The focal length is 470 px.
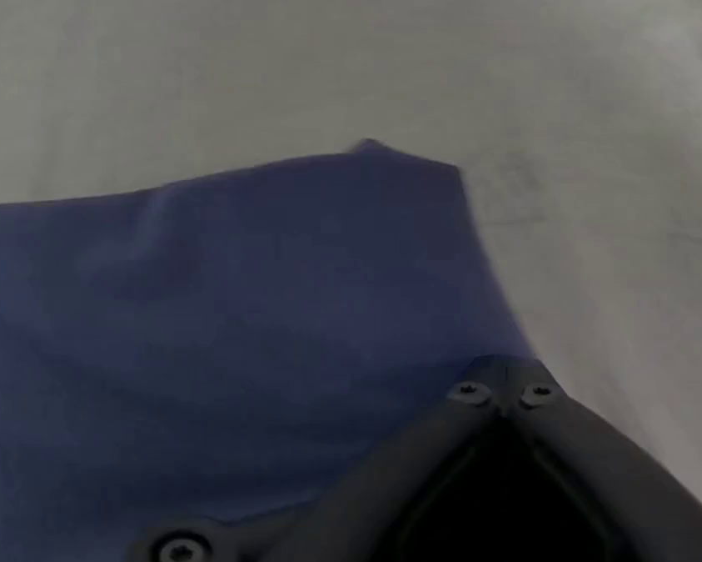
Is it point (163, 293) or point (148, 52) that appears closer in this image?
point (163, 293)

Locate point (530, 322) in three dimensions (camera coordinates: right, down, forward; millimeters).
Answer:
(53, 14, 138)

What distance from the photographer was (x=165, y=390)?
13.0 cm

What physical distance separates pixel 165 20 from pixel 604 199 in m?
0.231

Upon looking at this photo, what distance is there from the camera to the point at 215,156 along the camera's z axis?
0.570 feet

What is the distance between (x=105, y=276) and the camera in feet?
0.477

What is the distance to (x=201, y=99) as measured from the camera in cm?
18.8

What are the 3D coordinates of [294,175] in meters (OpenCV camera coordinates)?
(-0.020, -0.034, 0.159)

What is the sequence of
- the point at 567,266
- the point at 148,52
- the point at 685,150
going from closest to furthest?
the point at 567,266, the point at 685,150, the point at 148,52

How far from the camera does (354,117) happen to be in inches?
7.18

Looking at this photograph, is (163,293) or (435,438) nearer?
(435,438)

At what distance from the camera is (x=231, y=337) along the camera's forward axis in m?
0.136

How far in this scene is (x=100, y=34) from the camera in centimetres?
21.2

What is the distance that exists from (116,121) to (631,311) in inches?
8.29

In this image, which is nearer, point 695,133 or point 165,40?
point 695,133

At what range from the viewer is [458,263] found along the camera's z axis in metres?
0.143

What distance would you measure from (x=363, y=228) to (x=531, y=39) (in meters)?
0.150

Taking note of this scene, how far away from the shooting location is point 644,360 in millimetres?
129

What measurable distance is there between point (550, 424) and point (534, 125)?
0.459ft

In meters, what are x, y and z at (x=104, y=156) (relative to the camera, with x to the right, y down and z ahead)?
(-0.101, -0.041, 0.174)

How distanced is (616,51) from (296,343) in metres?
0.224

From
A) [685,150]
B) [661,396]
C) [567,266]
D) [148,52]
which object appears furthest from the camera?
[148,52]

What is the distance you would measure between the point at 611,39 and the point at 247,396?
25.3cm
